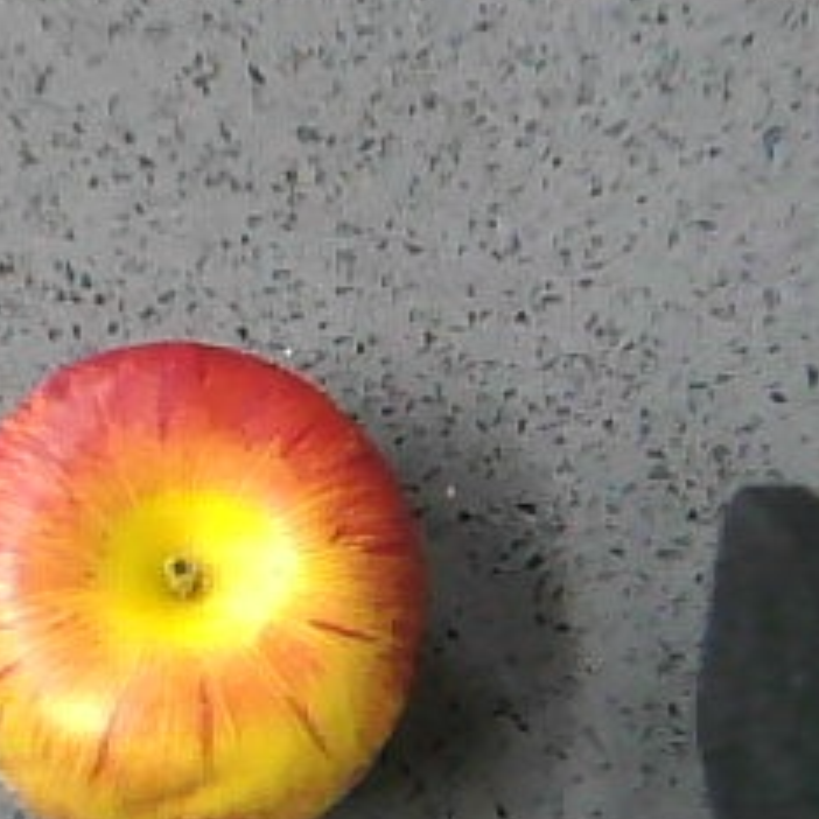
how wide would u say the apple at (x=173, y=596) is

6.8 cm.

